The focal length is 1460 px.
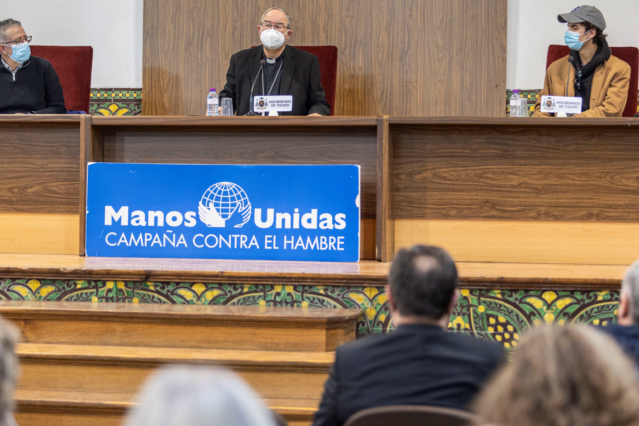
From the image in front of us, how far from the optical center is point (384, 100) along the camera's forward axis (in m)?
9.88

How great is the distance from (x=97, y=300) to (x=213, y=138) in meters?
1.72

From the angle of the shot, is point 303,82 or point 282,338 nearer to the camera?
point 282,338

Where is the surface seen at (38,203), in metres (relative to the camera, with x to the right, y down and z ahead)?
(-1.32, -0.05, 6.83)

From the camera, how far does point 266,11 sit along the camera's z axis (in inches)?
363

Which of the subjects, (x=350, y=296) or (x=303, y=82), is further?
(x=303, y=82)

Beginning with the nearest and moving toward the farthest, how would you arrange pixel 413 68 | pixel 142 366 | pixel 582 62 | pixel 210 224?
1. pixel 142 366
2. pixel 210 224
3. pixel 582 62
4. pixel 413 68

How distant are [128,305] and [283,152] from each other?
1.81 metres

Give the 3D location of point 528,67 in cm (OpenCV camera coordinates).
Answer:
(139, -97, 979)

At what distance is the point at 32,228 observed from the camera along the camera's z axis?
6.82 meters

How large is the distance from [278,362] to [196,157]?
2.57 meters

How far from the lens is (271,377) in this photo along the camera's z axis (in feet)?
14.9

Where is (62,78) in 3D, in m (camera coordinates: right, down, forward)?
(-1.66, -0.87, 9.41)

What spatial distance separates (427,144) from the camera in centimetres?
650

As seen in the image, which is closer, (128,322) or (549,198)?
(128,322)

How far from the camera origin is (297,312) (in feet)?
16.0

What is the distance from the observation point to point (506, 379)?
182cm

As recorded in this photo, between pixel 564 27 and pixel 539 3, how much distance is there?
0.23 metres

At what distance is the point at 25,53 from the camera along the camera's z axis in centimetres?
834

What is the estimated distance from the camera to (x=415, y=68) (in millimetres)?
9761

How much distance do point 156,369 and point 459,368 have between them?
6.43 feet

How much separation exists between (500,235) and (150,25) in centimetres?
446

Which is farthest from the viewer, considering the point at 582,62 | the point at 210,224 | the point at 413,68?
the point at 413,68
